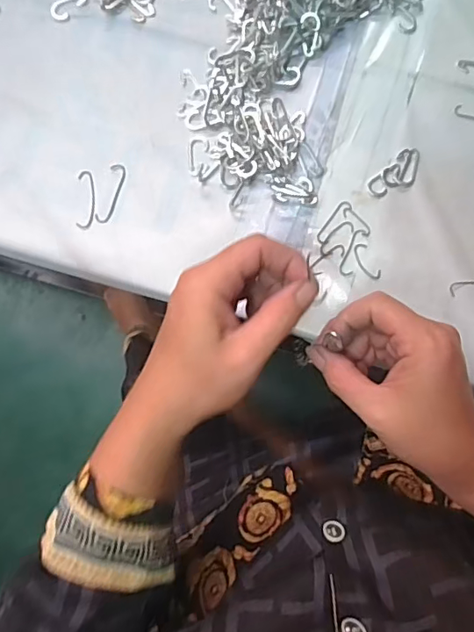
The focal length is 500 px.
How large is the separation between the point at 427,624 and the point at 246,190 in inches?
12.68

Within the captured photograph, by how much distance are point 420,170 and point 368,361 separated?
0.656 ft

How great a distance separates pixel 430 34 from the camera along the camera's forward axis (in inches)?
17.05

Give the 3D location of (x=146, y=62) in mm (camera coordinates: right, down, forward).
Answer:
(-84, -237, 452)

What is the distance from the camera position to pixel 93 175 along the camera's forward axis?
0.443 m

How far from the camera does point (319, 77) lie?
1.433ft

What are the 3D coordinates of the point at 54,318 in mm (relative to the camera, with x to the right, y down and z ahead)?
(-431, -2, 1256)

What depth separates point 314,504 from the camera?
0.336 meters

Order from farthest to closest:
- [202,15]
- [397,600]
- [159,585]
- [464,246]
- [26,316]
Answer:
[26,316] → [202,15] → [464,246] → [159,585] → [397,600]

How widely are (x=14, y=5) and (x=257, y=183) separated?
0.299 meters

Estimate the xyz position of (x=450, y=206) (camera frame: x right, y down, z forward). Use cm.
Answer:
(18.7, -9.6, 41.4)

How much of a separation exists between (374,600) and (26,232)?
374 millimetres

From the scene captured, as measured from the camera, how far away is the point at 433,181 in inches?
16.45

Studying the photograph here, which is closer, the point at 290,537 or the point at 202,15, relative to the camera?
the point at 290,537

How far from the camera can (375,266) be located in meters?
0.411

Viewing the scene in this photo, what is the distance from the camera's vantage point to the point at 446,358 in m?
0.259

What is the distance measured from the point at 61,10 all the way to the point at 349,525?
50.1cm

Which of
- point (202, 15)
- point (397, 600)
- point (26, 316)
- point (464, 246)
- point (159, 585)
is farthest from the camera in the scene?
point (26, 316)

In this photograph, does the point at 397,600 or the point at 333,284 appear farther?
the point at 333,284

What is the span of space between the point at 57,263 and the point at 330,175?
246mm

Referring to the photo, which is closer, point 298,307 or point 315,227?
point 298,307

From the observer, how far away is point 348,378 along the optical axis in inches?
11.36

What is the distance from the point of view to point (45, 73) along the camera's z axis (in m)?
0.458
